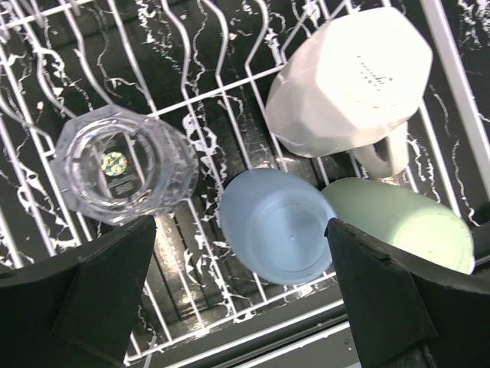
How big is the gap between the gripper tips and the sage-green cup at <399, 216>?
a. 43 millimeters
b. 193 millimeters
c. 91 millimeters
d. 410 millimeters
c.
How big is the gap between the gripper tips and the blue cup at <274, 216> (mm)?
19 millimeters
